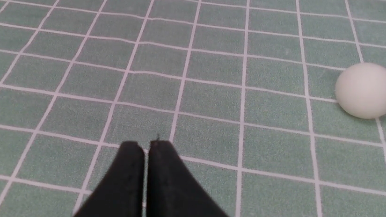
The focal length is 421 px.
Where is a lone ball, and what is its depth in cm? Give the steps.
Position in the image: (367, 90)
Opposite edges: (366, 62), (366, 118)
Apparent size = 118 - 62 = 56 px
Real size: about 3.8 cm
Distance from the camera = focal length * real size / apparent size = 421 * 3.8 / 56 = 28.6 cm
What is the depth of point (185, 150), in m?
0.275
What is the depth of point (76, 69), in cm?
33.3
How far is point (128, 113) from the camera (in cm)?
29.9
